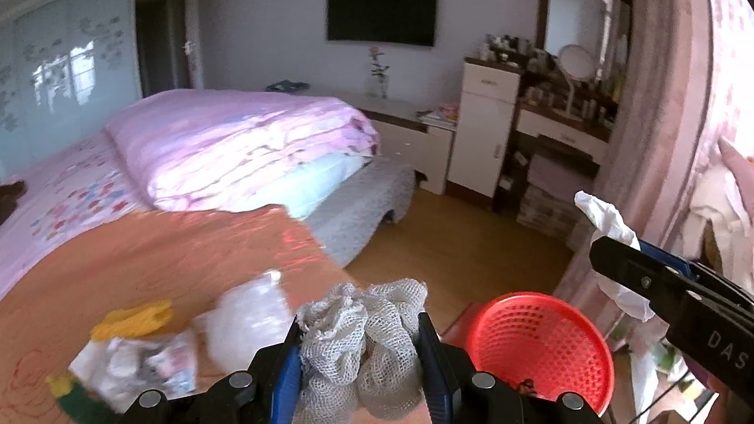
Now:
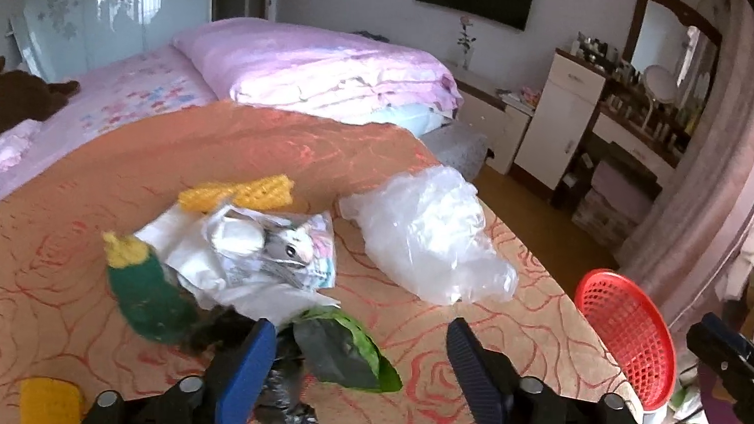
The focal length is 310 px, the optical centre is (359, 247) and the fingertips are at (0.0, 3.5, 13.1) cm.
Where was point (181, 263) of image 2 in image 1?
[99, 384]
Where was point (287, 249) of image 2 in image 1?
[151, 371]
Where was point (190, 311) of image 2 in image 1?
[110, 415]
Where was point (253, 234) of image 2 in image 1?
[132, 362]
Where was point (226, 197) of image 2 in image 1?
[119, 329]
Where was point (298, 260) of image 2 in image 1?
[160, 378]
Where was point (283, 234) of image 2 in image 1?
[150, 359]
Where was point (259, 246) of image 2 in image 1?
[135, 371]
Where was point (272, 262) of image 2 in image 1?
[145, 380]
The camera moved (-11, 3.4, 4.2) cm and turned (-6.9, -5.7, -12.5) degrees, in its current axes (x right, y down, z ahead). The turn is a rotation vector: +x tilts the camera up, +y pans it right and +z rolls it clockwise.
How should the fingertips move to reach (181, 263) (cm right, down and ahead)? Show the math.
Match in image 1: (99, 384)
Lens distortion: too large to triangulate
Estimated depth ≈ 15.7 cm
Right of the camera ≈ -10.2 cm
Down from the camera ≈ 0.9 cm
Offset = (right, down, depth) − fingertips = (-10.2, 0.9, 15.7) − (0.0, 3.5, 13.1) = (-10.2, -2.6, 2.6) cm
Is that point where the fingertips would close? no
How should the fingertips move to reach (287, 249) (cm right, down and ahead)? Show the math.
Match in image 1: (151, 371)
Lens distortion: too large to triangulate
Estimated depth ≈ 16.2 cm
Right of the camera = (x − centre x) × depth / focal length = (287 − 359) × 16.2 / 310 = -3.8 cm
Down from the camera = (y − centre y) × depth / focal length = (249 − 247) × 16.2 / 310 = 0.1 cm
Offset = (right, down, depth) − fingertips = (-3.8, 0.1, 16.2) − (0.0, 3.5, 13.1) = (-3.8, -3.4, 3.1) cm
Is that point where the fingertips would close? no
